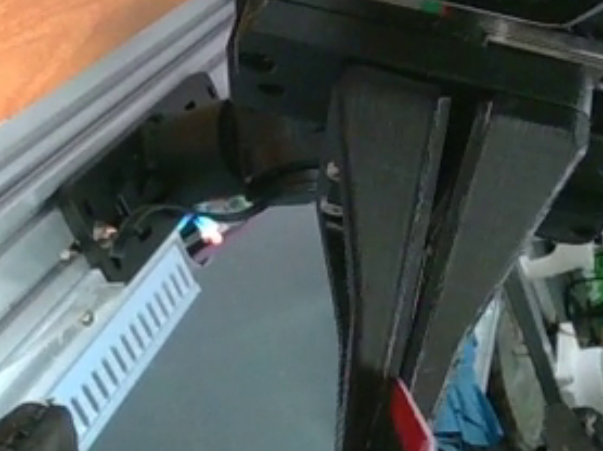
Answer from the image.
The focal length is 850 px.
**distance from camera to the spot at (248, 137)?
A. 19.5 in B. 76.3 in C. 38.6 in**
A

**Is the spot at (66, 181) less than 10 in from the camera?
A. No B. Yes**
A

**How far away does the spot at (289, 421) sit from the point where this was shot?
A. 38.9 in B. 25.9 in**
B

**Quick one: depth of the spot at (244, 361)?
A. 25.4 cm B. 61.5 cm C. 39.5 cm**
B

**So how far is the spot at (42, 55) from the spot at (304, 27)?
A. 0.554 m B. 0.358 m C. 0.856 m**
B

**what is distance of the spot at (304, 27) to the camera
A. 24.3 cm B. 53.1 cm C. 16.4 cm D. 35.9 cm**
C

